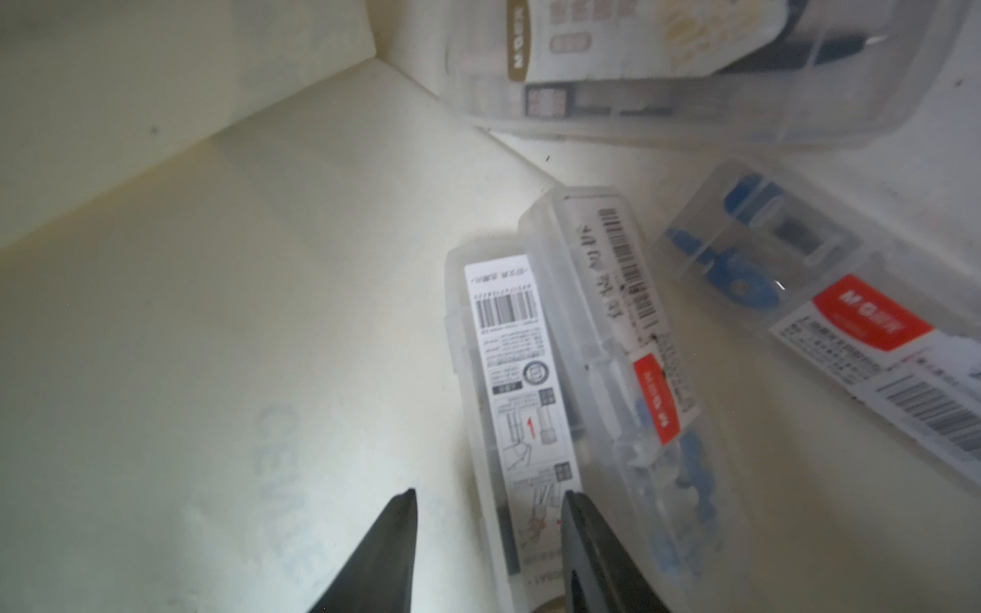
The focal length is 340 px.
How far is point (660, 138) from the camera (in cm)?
11.4
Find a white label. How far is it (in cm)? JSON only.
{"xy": [526, 403], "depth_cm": 11.7}
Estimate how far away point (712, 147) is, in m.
0.108
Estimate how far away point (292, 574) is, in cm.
10.9
